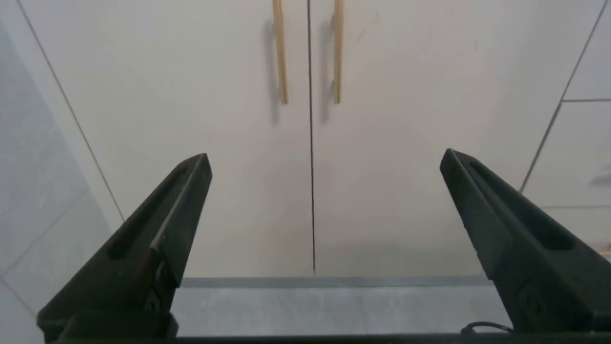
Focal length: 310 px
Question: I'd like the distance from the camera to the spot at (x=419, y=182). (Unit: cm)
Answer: 61.5

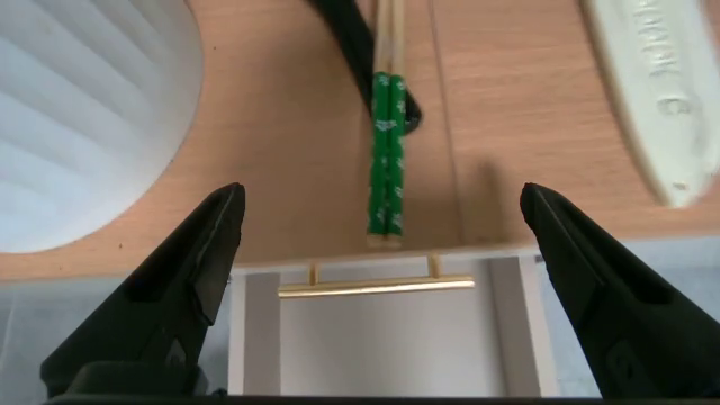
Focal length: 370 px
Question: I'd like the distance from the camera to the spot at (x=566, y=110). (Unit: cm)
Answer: 18.1

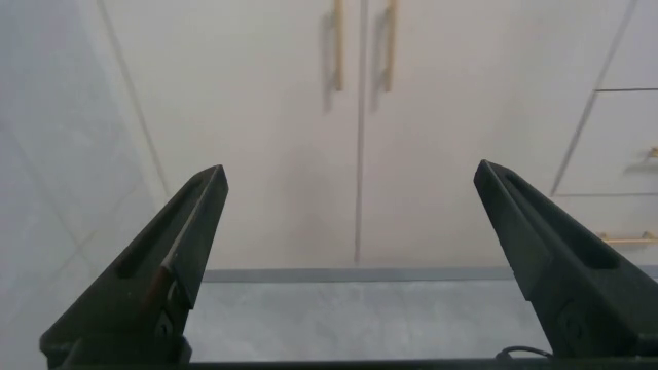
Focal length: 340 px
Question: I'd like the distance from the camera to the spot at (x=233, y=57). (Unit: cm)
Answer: 56.8

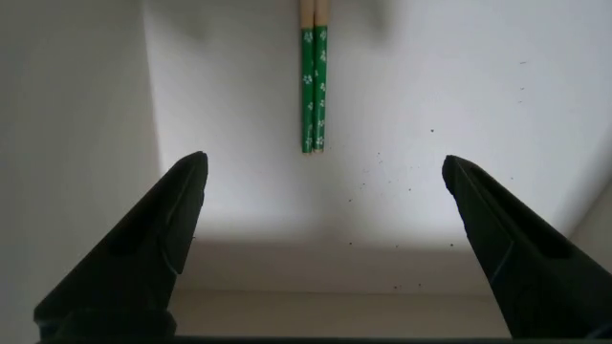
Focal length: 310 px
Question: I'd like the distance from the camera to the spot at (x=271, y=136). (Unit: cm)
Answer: 19.7

